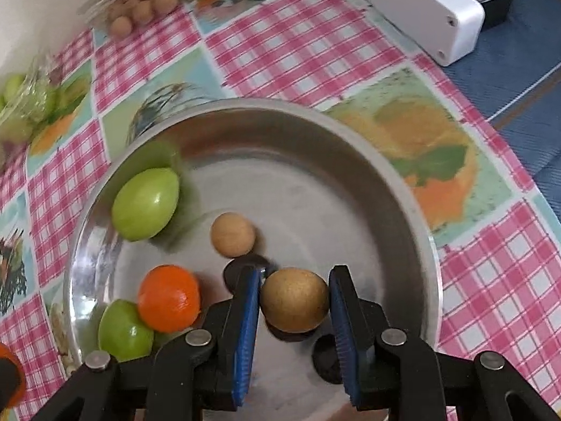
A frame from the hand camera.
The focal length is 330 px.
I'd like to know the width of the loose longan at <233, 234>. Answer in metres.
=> 0.027 metres
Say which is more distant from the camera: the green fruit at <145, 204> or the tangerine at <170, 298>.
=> the green fruit
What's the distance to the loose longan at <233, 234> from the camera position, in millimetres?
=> 182 millimetres
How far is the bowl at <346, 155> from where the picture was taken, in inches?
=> 6.9 inches
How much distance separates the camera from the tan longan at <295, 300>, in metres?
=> 0.108 metres
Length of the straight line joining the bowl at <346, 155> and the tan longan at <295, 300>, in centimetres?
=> 9.3 centimetres
